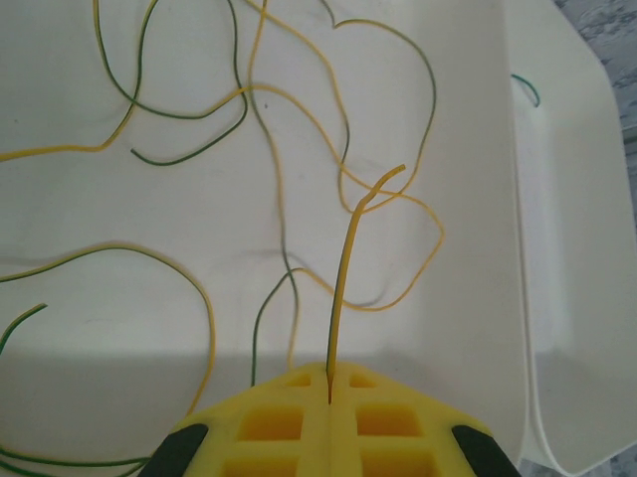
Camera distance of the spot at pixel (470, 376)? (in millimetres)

Approximately 224 millimetres

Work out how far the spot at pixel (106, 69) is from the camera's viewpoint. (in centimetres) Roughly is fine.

Approximately 16 centimetres

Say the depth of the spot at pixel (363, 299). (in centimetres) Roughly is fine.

Approximately 24 centimetres

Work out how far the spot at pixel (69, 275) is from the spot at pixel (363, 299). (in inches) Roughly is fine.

Approximately 6 inches

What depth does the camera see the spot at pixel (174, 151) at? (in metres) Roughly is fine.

Approximately 0.18 metres

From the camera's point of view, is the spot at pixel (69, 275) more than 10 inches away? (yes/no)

No

